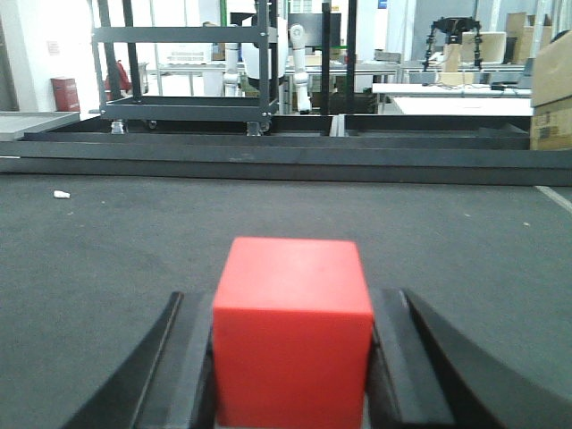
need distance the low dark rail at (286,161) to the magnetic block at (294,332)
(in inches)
35.4 inches

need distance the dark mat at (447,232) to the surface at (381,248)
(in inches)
5.1 inches

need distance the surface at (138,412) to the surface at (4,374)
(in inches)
18.3 inches

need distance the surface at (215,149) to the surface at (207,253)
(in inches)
14.9 inches

